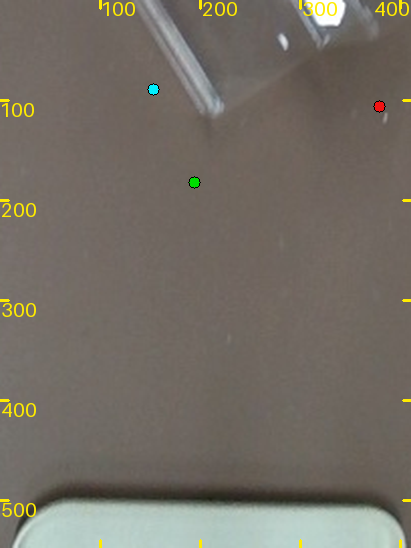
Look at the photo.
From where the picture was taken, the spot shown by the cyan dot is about 45.9 centimetres away.
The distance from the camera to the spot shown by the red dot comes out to 49.7 centimetres.
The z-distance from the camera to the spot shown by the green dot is 47.9 centimetres.
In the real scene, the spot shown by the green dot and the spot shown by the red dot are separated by 13.3 centimetres, point to point.
